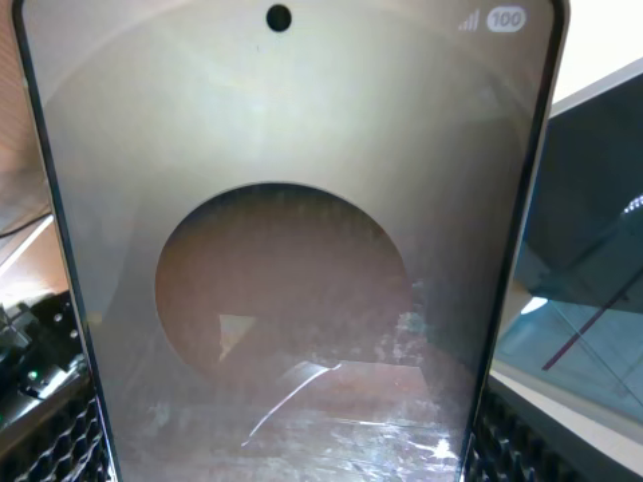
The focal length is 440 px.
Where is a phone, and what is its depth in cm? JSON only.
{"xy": [290, 141], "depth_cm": 7.5}
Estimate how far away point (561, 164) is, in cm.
78.4
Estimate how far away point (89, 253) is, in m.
0.085
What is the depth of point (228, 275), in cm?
8.6
